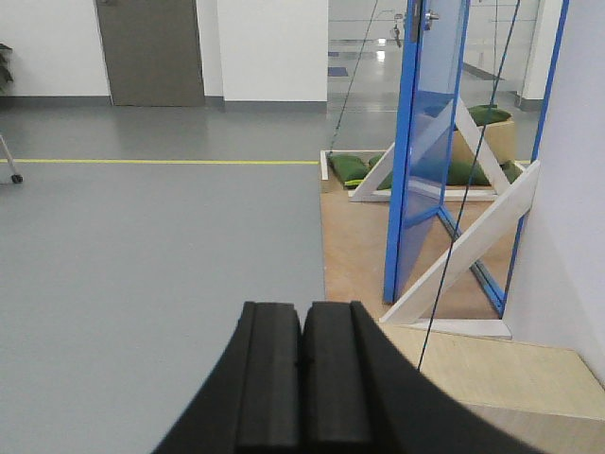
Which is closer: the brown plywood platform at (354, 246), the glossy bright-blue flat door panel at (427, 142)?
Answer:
the glossy bright-blue flat door panel
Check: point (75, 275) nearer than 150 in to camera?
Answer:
yes
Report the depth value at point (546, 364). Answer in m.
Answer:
around 1.013 m
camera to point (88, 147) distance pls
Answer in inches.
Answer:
around 137.9 in
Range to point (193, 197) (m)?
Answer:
around 2.623 m
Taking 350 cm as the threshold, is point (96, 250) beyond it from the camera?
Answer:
no
